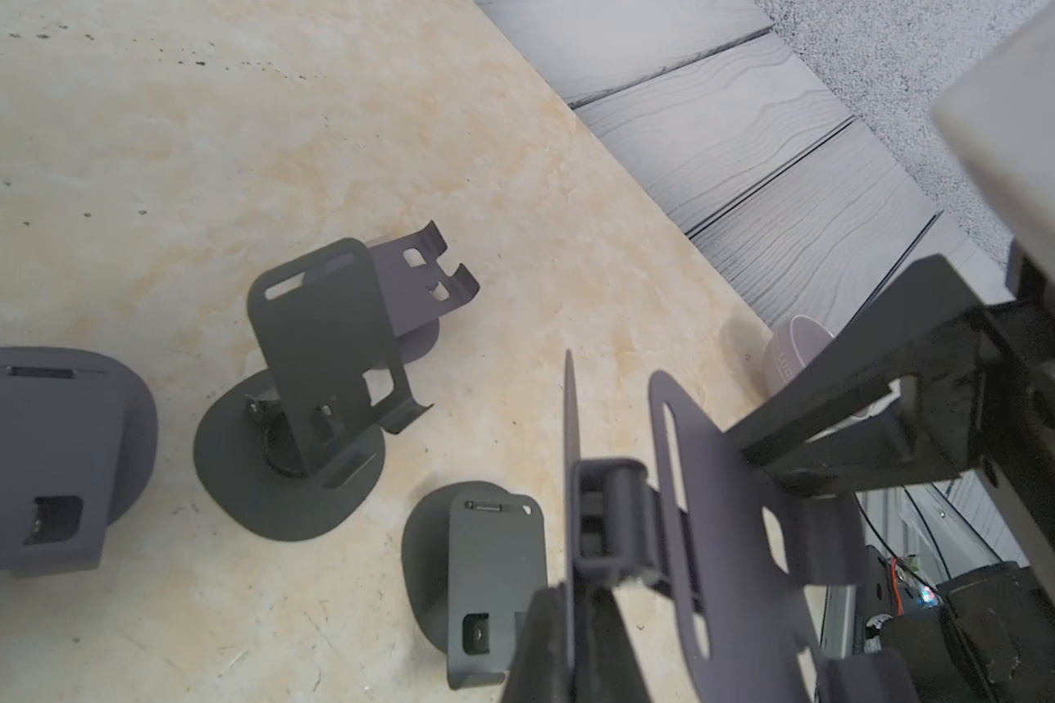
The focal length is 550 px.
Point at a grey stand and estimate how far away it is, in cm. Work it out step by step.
Location: (474, 557)
Endpoints: (406, 590), (546, 578)
Apparent size = √((546 - 406)² + (590 - 578)²) = 141 px
True size ≈ 6.9 cm
Depth = focal length · true size / apparent size = 550 · 6.9 / 141 = 26.9 cm
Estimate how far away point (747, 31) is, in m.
0.605
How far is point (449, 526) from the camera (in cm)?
26.7
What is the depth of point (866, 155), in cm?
59.1
